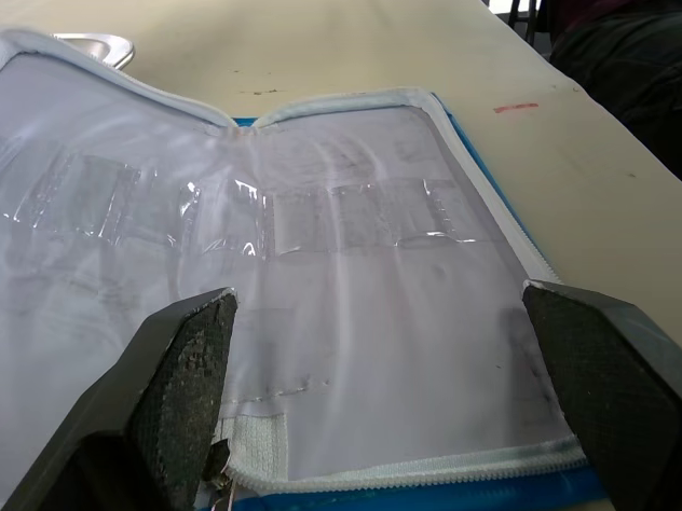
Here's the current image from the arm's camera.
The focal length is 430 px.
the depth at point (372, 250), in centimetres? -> 11.8 cm.
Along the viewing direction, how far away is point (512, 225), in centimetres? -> Looks like 12.2 cm.
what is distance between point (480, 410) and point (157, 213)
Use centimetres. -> 9.9 cm or so.
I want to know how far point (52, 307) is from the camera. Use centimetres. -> Close to 9.3 cm.
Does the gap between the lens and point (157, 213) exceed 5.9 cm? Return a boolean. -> True
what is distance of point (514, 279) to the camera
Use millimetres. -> Close to 110 mm.
